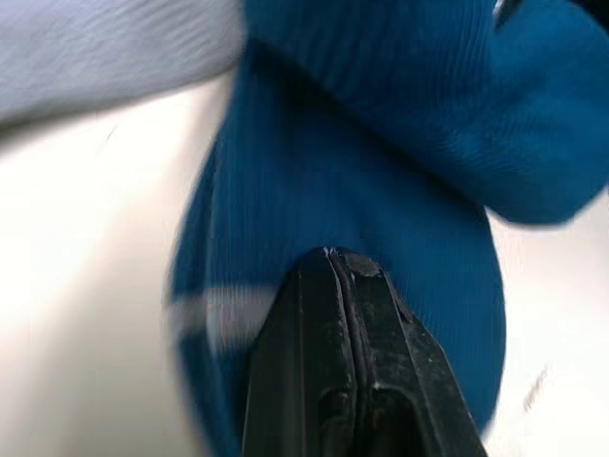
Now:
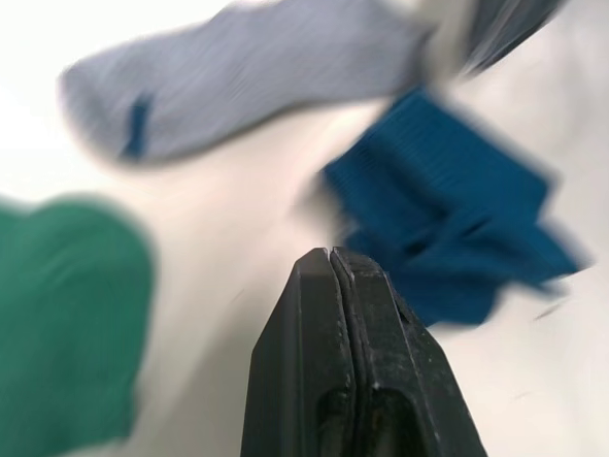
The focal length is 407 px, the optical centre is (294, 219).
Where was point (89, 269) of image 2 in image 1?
out of view
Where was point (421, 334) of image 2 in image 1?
on the gripper
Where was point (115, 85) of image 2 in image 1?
out of view
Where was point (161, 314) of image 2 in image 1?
out of view
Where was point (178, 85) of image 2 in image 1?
out of view
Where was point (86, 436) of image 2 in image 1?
out of view
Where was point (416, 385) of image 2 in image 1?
on the gripper
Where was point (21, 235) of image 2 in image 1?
out of view
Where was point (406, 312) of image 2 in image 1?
on the gripper
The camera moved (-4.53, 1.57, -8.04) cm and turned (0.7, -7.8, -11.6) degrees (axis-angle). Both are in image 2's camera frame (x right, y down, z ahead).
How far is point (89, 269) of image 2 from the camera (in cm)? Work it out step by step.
Same point in image 1: out of view, so can't triangulate
Depth by eye ≈ 13.9 cm
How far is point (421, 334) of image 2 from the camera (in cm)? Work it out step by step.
Same point in image 1: it moves with the camera, so can't triangulate
Depth by eye ≈ 6.6 cm
